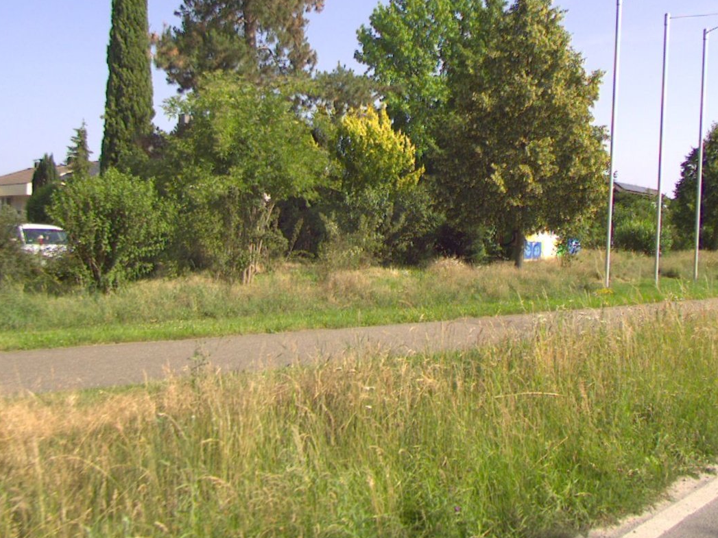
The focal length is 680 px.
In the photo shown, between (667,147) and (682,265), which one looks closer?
(667,147)

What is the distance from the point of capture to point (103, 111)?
28.9 m

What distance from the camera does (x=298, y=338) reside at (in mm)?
8425

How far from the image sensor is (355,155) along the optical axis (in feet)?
82.4

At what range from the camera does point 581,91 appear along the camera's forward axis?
20.6 m

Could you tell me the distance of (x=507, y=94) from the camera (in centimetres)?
2036

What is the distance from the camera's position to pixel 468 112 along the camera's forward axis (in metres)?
20.1

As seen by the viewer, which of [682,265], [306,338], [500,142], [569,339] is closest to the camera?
[569,339]

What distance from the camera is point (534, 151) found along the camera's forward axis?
19.2 metres

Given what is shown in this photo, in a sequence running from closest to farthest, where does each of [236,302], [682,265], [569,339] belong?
1. [569,339]
2. [236,302]
3. [682,265]

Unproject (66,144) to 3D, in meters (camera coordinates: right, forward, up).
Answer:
(-12.35, 27.87, 5.03)

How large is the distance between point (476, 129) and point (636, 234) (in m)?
20.3

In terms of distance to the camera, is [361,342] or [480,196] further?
[480,196]

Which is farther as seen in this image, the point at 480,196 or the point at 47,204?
the point at 480,196

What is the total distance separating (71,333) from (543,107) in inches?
603

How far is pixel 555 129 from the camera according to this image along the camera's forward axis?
782 inches

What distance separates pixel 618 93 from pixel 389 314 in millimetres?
14212

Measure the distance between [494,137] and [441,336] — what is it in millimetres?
12208

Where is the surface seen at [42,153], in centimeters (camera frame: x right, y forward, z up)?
(-1616, 3362, 565)

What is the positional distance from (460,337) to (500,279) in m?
6.52

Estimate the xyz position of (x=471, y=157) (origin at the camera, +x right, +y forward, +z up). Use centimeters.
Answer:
(343, 2098, 330)

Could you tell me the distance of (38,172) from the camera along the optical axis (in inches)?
1313

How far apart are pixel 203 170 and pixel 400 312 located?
205 inches
